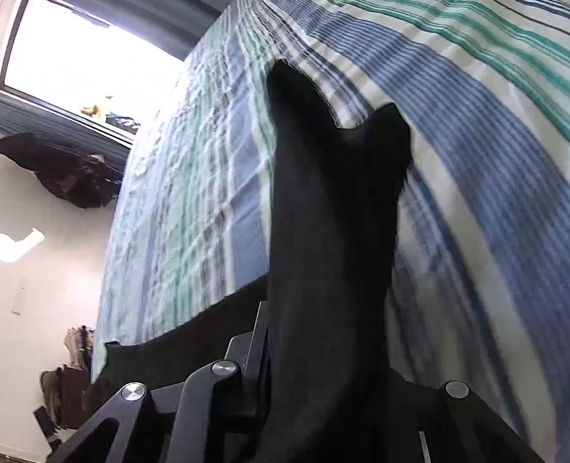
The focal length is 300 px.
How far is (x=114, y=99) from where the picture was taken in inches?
114.60

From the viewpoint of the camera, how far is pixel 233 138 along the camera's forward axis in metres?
0.43

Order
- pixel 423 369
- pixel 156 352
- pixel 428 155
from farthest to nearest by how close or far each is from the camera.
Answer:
pixel 156 352 > pixel 428 155 > pixel 423 369

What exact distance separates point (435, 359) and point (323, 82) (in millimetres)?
268

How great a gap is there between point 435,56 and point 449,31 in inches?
1.18

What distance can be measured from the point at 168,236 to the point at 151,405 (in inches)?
18.37

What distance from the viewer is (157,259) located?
0.51 meters

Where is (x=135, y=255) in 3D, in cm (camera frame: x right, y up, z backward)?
(-36.7, -5.8, -66.3)

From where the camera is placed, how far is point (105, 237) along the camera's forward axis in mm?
2512

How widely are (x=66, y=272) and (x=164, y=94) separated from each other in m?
1.72

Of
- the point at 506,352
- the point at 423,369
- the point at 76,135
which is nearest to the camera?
the point at 506,352

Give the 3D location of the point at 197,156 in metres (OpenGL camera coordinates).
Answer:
(-0.170, 0.146, -0.549)

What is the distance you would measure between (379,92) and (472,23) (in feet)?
0.32

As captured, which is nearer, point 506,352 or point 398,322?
point 506,352

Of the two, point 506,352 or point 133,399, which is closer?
point 133,399

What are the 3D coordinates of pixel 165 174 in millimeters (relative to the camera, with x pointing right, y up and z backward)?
(-300, 144, -696)

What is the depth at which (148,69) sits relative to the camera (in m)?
2.67

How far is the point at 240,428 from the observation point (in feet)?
0.20

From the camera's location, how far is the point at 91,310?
2052 millimetres

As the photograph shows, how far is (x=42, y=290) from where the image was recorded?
179.5cm

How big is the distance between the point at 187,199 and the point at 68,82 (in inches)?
140.77

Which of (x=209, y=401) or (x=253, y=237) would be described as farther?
(x=253, y=237)

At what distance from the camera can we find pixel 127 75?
106.63 inches
